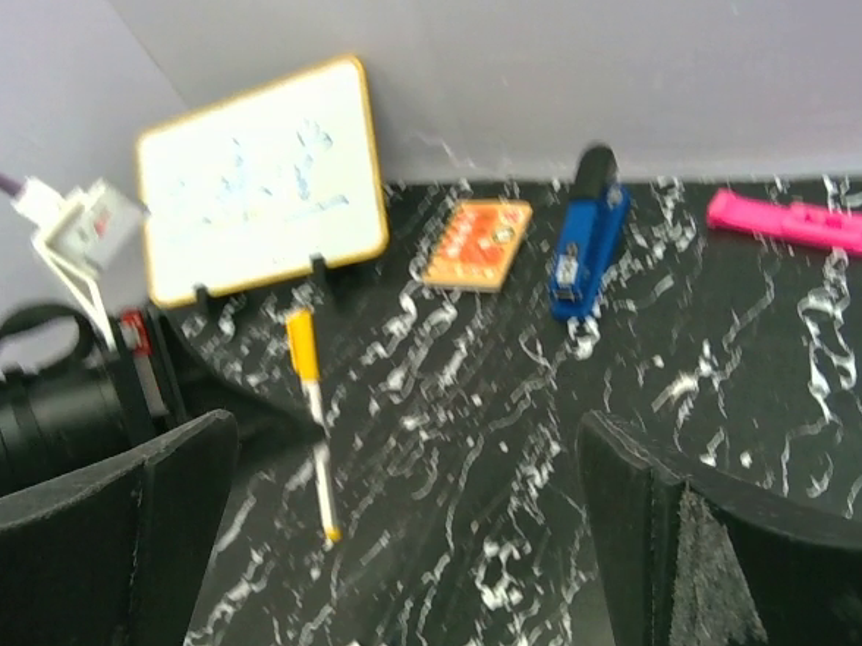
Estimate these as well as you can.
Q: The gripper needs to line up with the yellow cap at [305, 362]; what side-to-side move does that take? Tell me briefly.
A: Should be 2.6 in to the left.
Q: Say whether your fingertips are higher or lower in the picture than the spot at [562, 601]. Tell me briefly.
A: The fingertips are higher in the picture.
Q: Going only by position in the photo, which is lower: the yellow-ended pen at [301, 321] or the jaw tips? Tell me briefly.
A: The jaw tips are lower in the photo.
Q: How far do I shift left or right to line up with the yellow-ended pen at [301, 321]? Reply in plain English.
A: 2.7 in to the left to line up with the yellow-ended pen at [301, 321].
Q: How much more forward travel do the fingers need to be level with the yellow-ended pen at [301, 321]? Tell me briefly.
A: Approx. 5.9 in.
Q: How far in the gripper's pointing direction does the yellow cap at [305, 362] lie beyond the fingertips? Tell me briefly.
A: Roughly 5.1 in.
